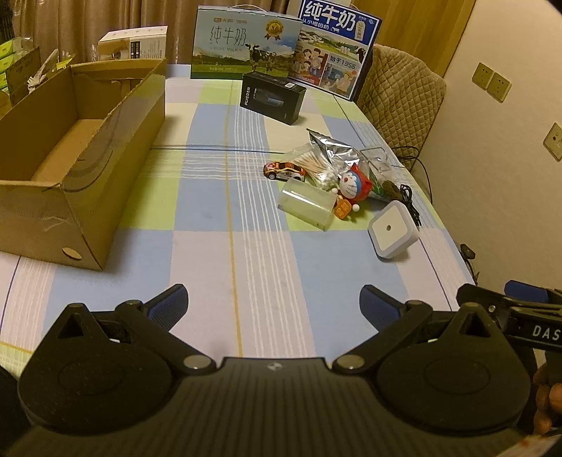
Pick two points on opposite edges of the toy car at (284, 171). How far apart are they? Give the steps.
Real span ≈ 6.8 cm
Opposite edges: (262, 170), (307, 173)
Span in the image = √((307 − 262)² + (173 − 170)²) = 45 px
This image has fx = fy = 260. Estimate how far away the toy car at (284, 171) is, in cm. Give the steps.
Depth = focal length × real span / span in the image = 260 × 6.8 / 45 = 39.3 cm
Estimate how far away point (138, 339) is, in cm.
6.9
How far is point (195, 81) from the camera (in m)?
0.584
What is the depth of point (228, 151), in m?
0.420
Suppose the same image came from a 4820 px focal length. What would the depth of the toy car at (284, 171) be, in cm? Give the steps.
Depth = focal length × real span / span in the image = 4820 × 6.8 / 45 = 728.4 cm
